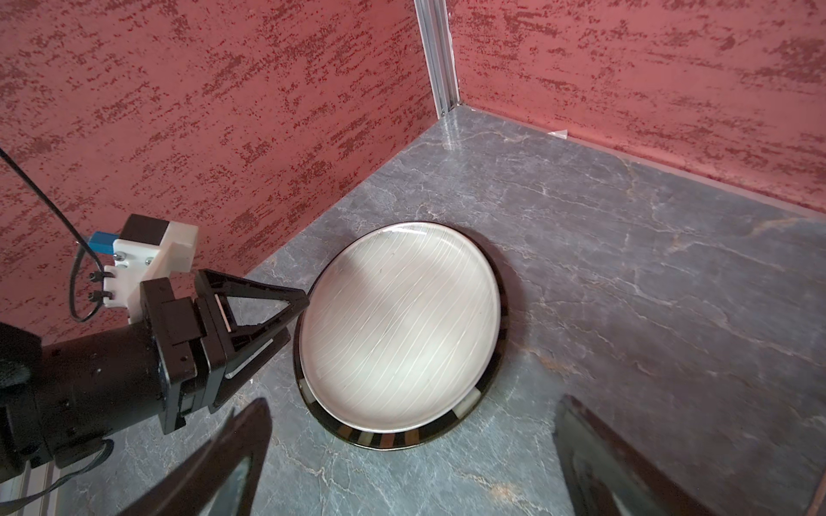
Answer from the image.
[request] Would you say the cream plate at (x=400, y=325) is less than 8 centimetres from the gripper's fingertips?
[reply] no
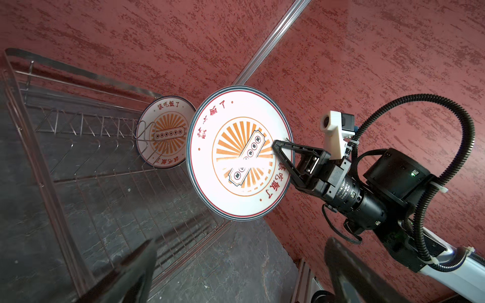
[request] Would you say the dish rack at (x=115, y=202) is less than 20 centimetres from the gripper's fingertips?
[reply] no
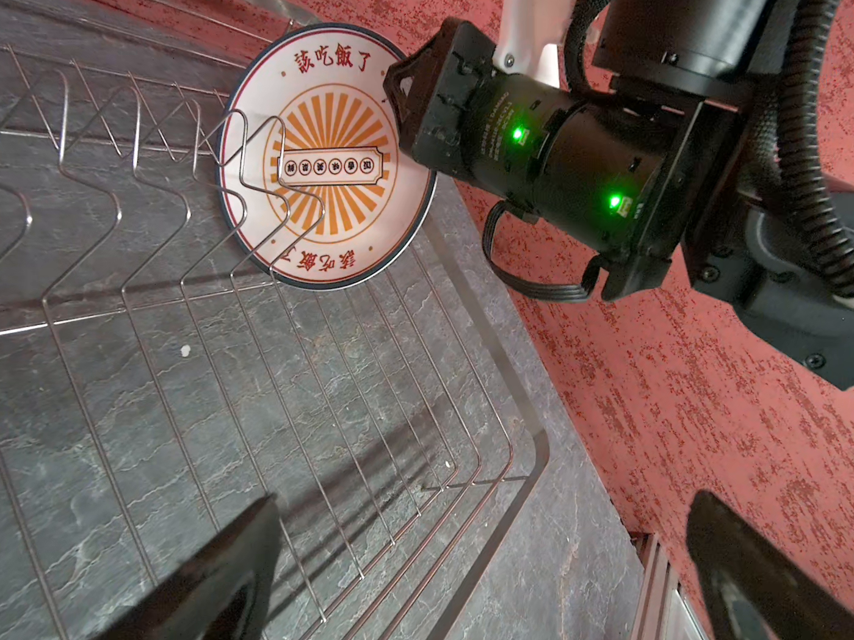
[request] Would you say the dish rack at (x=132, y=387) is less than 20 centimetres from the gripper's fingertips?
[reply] no
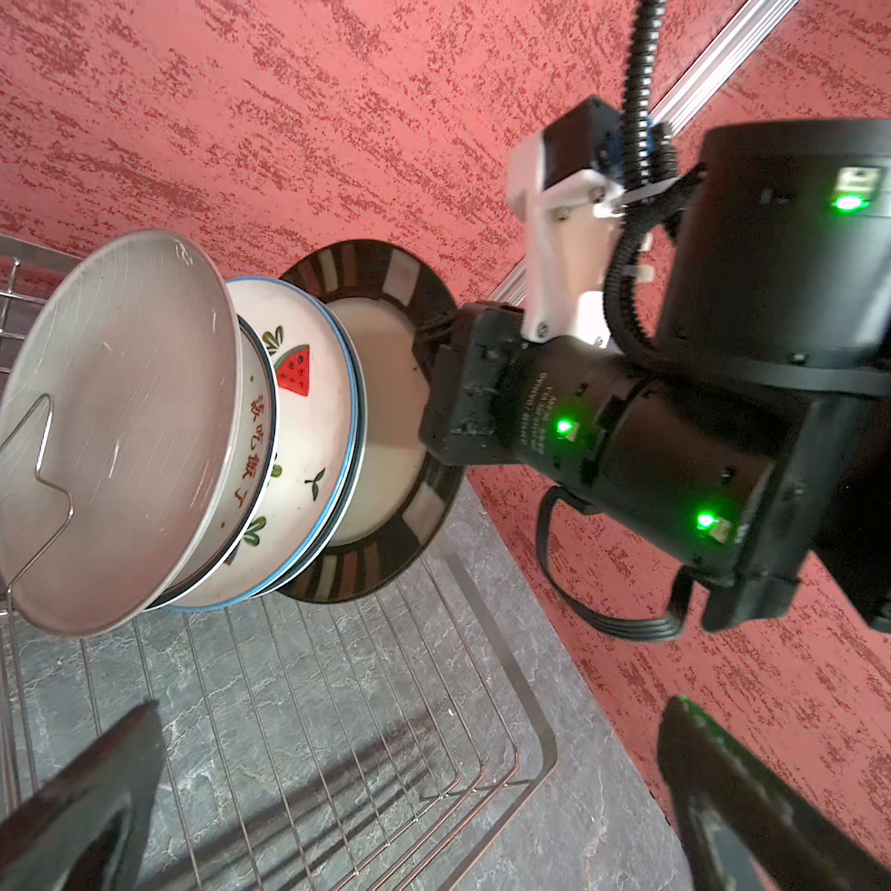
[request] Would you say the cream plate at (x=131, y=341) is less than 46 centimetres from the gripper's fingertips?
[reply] yes
